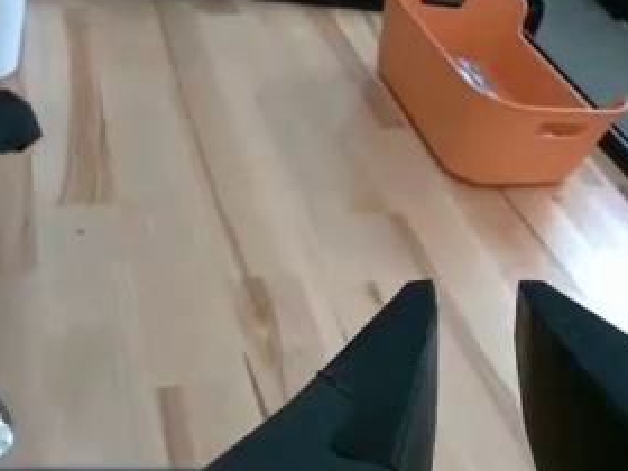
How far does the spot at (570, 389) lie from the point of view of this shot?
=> Approximately 8.0 centimeters.
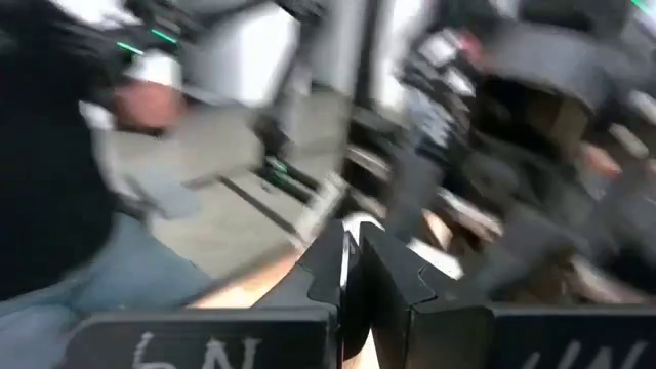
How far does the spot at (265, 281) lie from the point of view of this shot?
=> Approximately 52.8 centimeters.
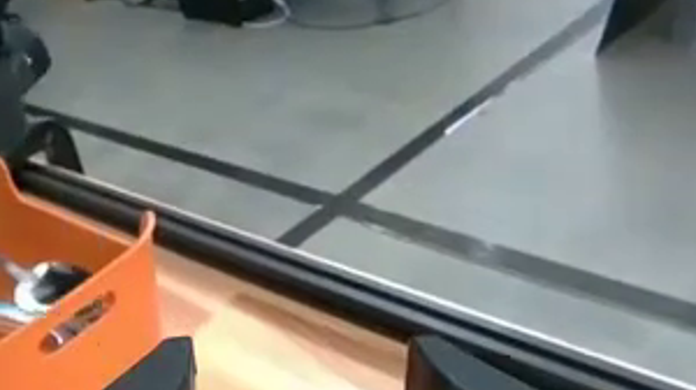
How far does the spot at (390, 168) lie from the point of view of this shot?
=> Approximately 227.2 centimeters.
